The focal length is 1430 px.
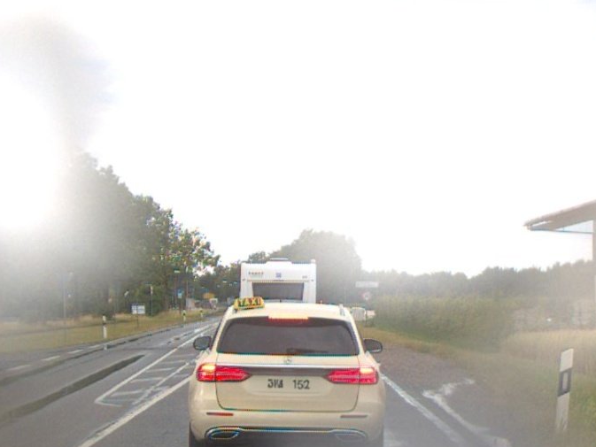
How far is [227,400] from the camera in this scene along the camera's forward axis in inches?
490

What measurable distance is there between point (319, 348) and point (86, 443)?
12.3 feet

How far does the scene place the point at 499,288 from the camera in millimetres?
51888

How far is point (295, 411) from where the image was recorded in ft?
40.6

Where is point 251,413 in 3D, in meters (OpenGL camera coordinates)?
(-0.41, -1.57, -12.33)

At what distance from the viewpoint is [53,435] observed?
53.0 feet

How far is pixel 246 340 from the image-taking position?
41.3 feet

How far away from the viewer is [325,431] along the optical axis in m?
12.3

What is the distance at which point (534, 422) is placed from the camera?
15.4 meters

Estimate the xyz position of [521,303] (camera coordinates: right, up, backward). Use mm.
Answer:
(7936, -2702, -50728)

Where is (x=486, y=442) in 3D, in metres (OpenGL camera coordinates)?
(2.04, -2.25, -15.35)

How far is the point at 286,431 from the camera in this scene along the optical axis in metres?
12.2

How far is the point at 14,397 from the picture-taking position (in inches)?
907
